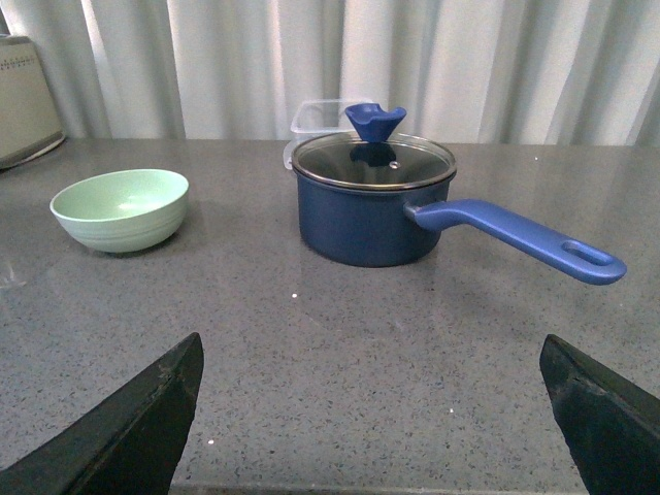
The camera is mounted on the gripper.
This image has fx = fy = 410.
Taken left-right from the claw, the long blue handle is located twelve centimetres to the right.
